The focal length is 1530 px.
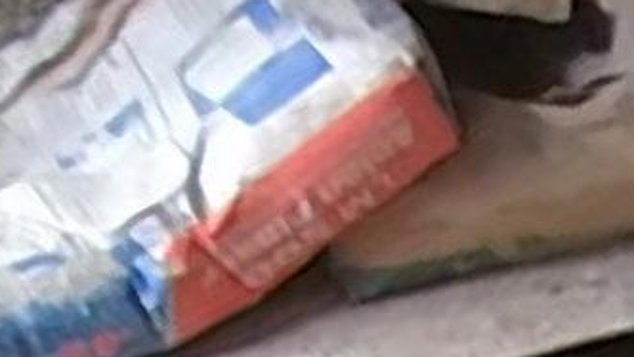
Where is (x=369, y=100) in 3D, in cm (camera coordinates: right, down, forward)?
(4.0, -6.0, 117.2)

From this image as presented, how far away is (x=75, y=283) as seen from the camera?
45.56 inches

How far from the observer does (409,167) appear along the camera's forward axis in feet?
3.96

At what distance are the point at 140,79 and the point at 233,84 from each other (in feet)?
0.45

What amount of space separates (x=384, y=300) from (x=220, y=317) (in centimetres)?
13.6

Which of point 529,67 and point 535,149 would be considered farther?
point 529,67

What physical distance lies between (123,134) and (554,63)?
412 mm

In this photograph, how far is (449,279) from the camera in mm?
1259

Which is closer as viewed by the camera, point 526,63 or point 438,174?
point 438,174

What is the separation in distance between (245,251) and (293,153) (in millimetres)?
84

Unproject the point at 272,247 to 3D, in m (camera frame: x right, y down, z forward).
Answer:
(-0.035, 0.054, 1.195)

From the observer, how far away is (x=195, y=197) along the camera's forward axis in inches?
46.23

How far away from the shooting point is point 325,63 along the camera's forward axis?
1.21 m

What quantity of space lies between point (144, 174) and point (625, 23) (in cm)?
44.2

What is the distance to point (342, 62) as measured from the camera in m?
1.20

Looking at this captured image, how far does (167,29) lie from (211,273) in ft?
0.79

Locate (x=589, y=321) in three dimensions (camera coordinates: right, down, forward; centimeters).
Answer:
(21.9, 11.5, 122.2)

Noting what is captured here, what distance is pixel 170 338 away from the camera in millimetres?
1207

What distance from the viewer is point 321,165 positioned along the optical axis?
46.60 inches

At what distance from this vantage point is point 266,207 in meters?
1.18
